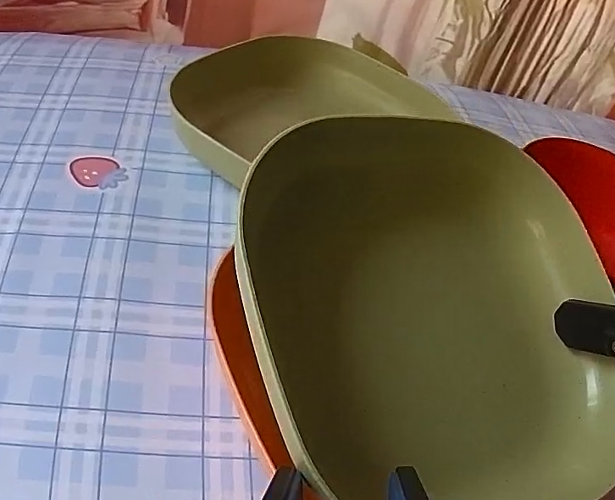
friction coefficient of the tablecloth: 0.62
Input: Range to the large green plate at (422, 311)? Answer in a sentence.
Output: The camera sees the large green plate at (422, 311) at a depth of 20.6 centimeters.
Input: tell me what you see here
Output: a couple of green square-ish dishes sit with an orange one and a red one on a blue and white plaid tablecloth, with black gripper parts at the edges of the view.
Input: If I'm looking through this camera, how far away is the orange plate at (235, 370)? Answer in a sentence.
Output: The range from the camera to the orange plate at (235, 370) is 20.3 centimeters.
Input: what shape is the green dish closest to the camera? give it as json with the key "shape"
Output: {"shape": "rounded square"}
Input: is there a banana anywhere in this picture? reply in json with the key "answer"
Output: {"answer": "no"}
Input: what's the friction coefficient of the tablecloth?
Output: it's 0.62
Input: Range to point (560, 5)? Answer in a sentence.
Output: Measured from the camera, point (560, 5) is 49.4 centimeters away.
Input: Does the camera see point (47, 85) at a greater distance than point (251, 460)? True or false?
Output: True.
